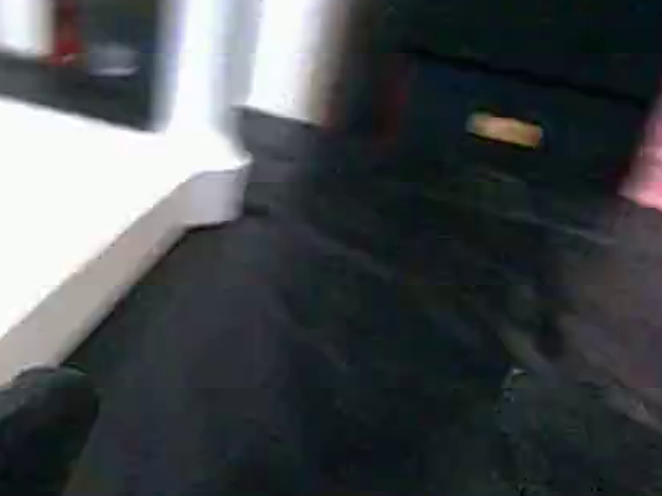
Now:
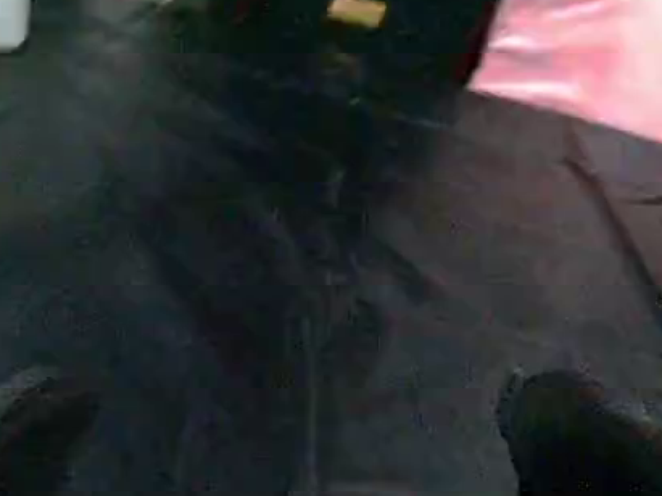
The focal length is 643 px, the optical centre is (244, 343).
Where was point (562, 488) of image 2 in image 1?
on the gripper
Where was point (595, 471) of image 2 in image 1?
on the gripper
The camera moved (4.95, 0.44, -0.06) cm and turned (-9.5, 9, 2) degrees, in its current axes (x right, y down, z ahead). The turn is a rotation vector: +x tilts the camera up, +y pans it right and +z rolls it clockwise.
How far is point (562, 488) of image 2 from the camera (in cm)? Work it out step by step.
Match in image 1: it moves with the camera, so can't triangulate
Depth by eye ≈ 8.0 cm
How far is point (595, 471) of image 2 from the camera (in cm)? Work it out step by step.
Match in image 1: it moves with the camera, so can't triangulate
Depth by eye ≈ 7.5 cm
